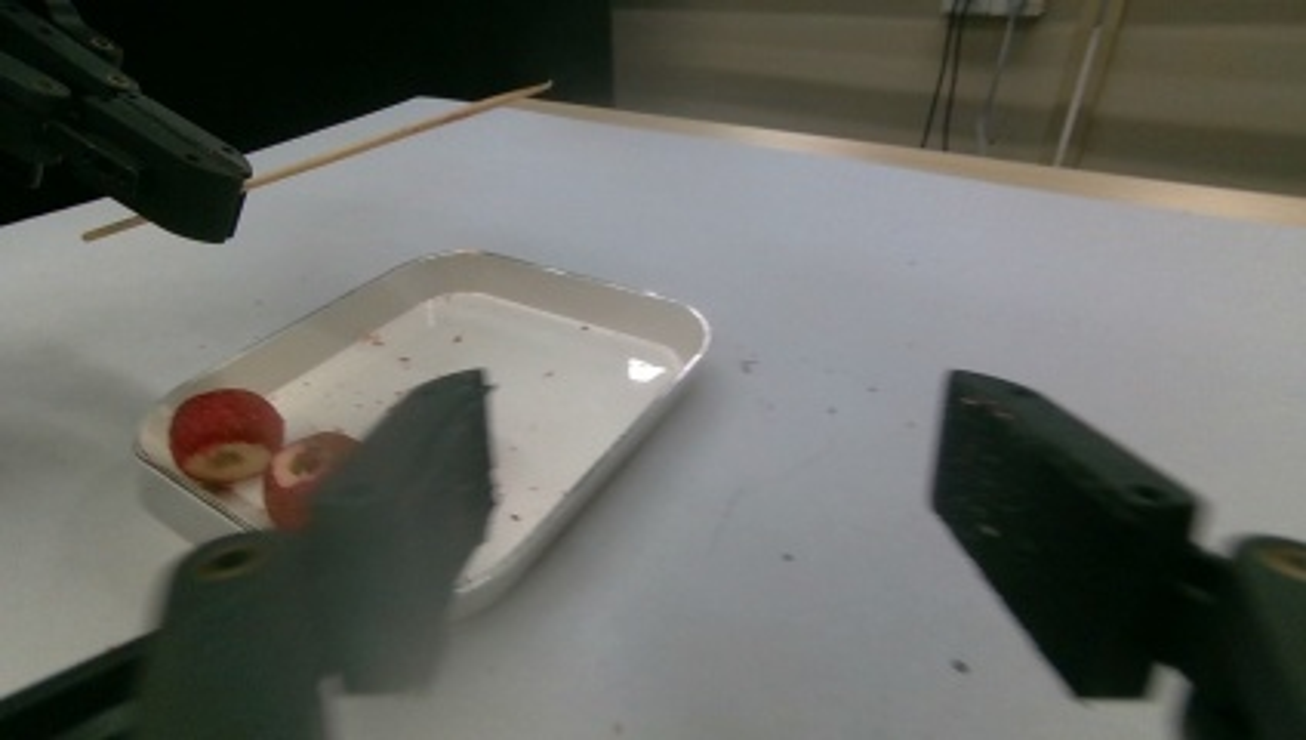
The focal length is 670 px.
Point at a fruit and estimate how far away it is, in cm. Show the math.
Location: (229, 427)
Edge pixels: (226, 390), (226, 482)
Span in the image = 482 − 390 = 92 px
True span ≈ 2.8 cm
Distance from the camera = focal length × true span ÷ span in the image = 670 × 2.8 ÷ 92 = 20.4 cm
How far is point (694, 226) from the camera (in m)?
0.351
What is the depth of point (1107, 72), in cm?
116.7
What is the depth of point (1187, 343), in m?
0.242
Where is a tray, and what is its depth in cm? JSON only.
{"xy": [586, 346], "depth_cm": 26.1}
